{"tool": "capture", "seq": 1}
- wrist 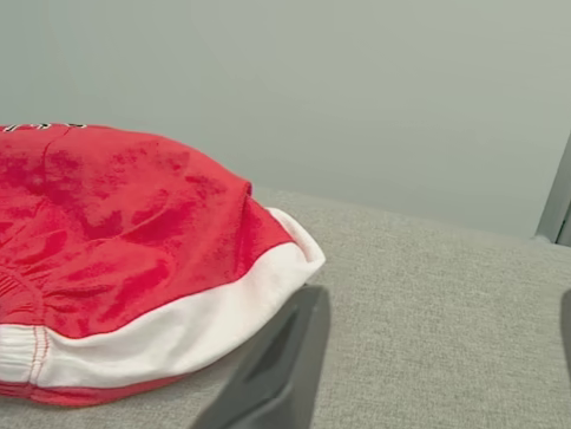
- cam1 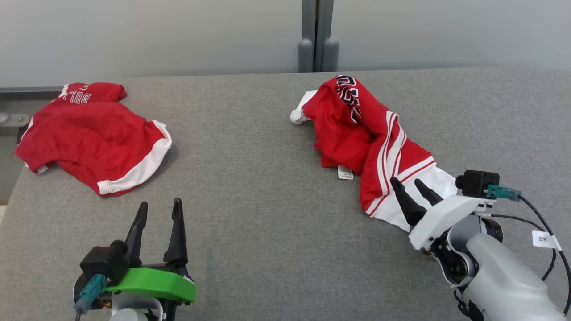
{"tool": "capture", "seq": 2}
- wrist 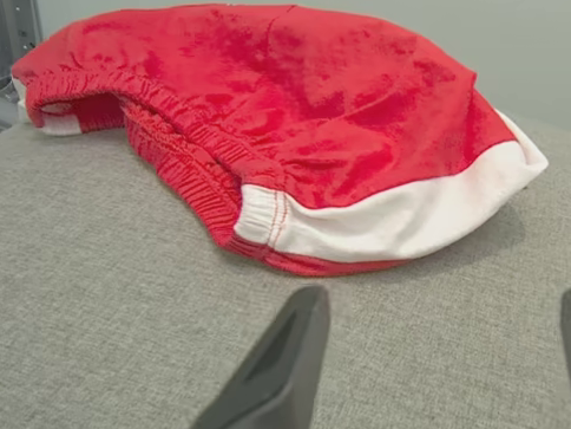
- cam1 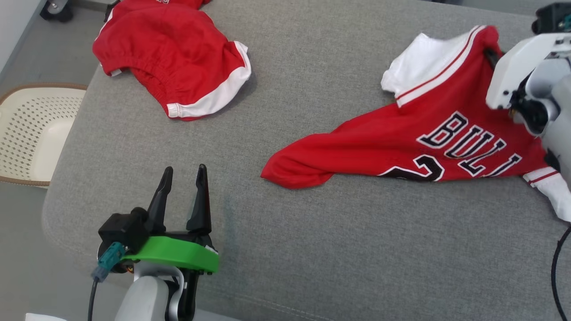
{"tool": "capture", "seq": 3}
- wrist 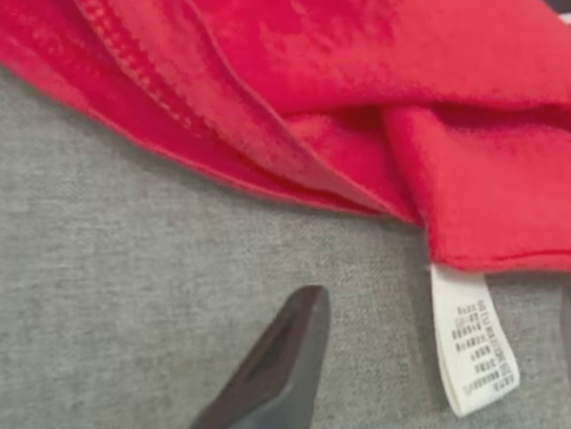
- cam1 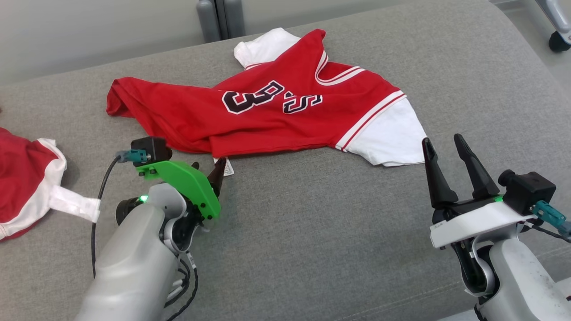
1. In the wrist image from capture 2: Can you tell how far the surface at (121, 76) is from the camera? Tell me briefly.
It's about 12.5 inches away.
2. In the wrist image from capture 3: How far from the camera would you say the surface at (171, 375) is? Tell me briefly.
I'd say 4.6 inches.
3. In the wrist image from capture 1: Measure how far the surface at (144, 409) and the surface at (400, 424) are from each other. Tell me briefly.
Close to 4.2 inches.
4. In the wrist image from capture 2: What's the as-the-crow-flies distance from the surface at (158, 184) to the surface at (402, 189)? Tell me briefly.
Somewhere around 4.8 inches.
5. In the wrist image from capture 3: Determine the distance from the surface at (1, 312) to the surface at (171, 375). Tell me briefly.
That's roughly 1.3 inches.
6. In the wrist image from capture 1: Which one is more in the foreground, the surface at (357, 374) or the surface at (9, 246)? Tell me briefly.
That's the surface at (357, 374).
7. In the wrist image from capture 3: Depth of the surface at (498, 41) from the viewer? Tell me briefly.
Looks like 5.4 inches.
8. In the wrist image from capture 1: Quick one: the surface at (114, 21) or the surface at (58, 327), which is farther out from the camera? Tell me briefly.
The surface at (114, 21), it's more distant.
